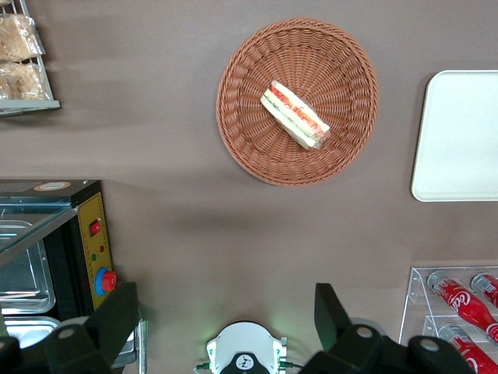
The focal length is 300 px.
(1) Measure the straight-line distance from the brown table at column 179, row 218 to the sandwich at column 296, row 114. [m]
Solution: around 0.335 metres
(2) I'm trying to figure out if the sandwich or the brown table is closer to the camera. Which?
Solution: the sandwich
(3) Judging by the image, how wide do you think the sandwich is (m)?
Solution: around 0.052 metres
